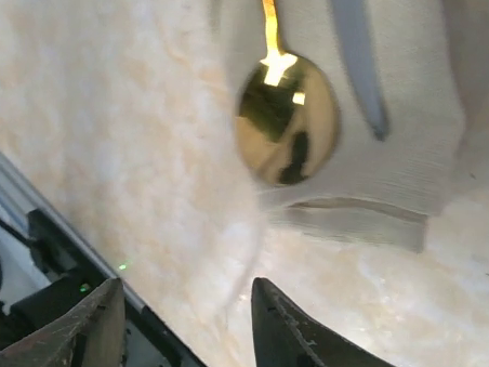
Relative to the end effector, the plain beige-tan cloth napkin at 370,197 falls on the right.
The lateral correction needed for the spoon at 287,120 is to the right.
Only counting the approach direction, the plain beige-tan cloth napkin at 370,197 is forward of the fingertip plane by 18 millimeters.
Along the gripper's pointing direction, the spoon at 287,120 lies ahead of the fingertips by 55 millimeters.
